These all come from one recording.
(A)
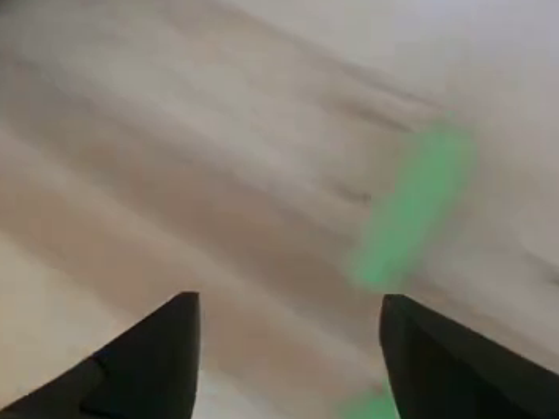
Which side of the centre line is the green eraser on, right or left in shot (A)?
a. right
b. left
a
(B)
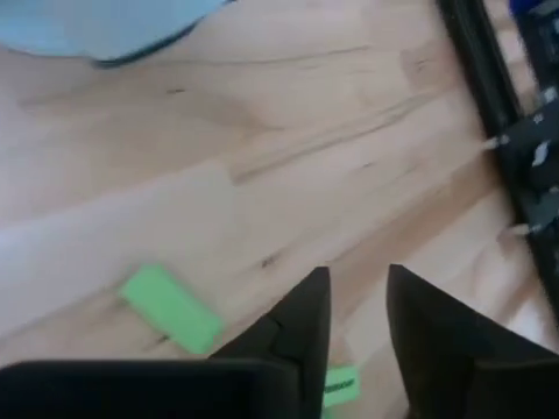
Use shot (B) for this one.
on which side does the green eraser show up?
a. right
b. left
b
